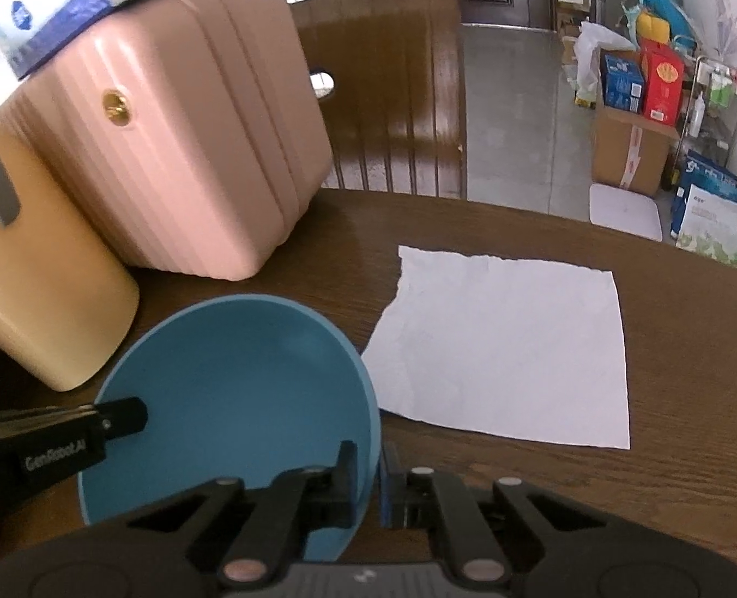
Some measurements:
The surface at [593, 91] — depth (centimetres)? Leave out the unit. 153.9
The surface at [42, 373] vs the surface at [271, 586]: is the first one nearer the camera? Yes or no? No
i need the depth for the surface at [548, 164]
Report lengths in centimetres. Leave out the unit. 172.1
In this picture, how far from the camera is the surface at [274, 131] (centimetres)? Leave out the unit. 26.9
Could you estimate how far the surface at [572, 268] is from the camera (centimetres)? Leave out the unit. 27.6
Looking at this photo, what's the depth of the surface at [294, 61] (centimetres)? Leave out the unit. 26.8
